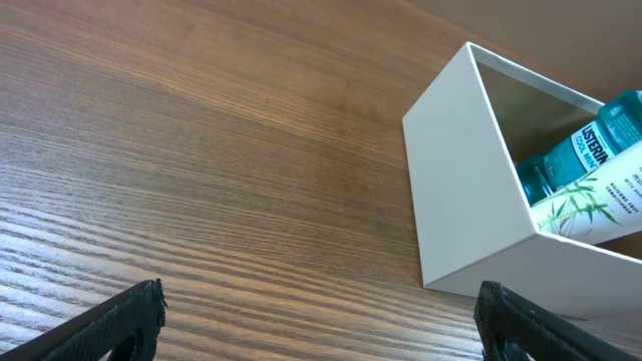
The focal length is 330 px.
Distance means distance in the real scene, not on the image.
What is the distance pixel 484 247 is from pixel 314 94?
0.209 metres

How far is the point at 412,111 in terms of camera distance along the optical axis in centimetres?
34.0

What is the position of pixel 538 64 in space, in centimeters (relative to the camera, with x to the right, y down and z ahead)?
(42.3, -22.9, 63.1)

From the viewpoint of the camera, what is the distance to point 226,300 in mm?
192

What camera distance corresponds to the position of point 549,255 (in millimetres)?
191

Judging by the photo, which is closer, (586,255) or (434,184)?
(586,255)

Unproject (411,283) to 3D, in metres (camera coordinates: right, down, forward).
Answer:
(0.068, 0.078, 0.247)

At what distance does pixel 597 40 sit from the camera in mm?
592

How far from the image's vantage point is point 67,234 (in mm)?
180

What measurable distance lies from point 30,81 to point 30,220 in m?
0.107

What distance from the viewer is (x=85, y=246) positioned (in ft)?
0.590

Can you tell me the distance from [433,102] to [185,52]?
9.11 inches

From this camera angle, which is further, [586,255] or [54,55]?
[54,55]

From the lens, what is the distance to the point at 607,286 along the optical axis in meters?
0.226

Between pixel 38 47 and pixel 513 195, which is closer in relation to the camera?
pixel 513 195

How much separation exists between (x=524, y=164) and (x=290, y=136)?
0.265 m

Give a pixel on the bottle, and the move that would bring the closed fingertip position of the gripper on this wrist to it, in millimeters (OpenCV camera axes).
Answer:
(592,140), offset (250, -71, 202)

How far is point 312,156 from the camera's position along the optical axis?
0.279 m
